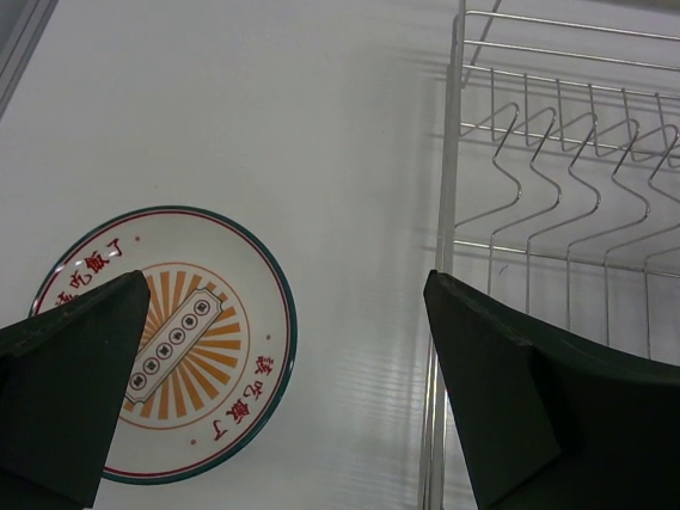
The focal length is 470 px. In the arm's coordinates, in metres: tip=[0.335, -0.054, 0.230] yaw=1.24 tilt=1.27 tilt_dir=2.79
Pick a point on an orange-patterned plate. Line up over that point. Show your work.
Orange-patterned plate: pixel (171, 349)
Where the gripper would land: (282, 360)
Offset right in the picture ≈ -0.085 m
Offset up in the picture ≈ 0.010 m
Picture right, in the arm's axes = (cos(yaw), sin(yaw)) = (cos(1.24), sin(1.24)) = (0.325, 0.946)
Picture up, in the arm's axes = (-sin(yaw), cos(yaw)) = (-0.946, 0.325)
Move = offset right * picture right + offset up * picture up = -0.085 * (0.325, 0.946) + 0.010 * (-0.946, 0.325) = (-0.037, -0.077) m
New position = tip + move = (0.335, -0.054) + (-0.037, -0.077) = (0.298, -0.131) m
Distance to move = sqrt((-0.037)^2 + (-0.077)^2) = 0.085 m
Already lined up (within 0.02 m)? 0.085 >= 0.02, so no
